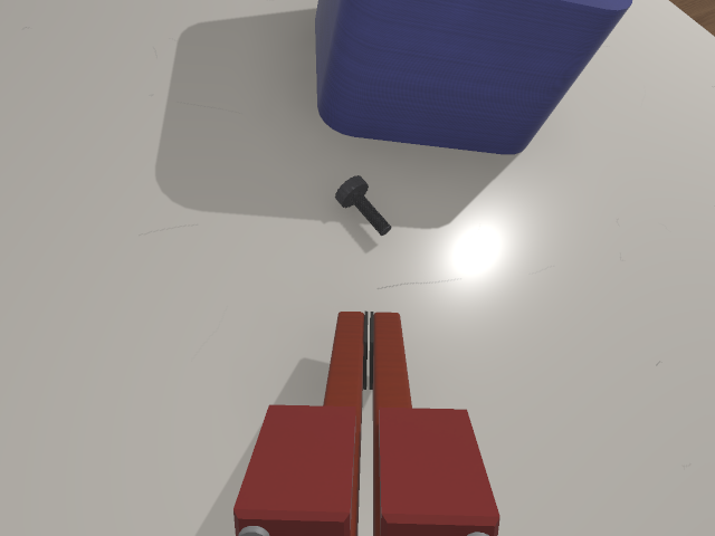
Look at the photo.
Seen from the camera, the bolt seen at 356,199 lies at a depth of 208 millimetres.
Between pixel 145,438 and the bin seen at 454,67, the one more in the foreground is pixel 145,438.
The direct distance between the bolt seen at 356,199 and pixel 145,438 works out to 118 millimetres.
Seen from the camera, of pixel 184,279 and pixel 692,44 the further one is pixel 692,44.
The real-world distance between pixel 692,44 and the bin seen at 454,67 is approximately 263 millimetres.
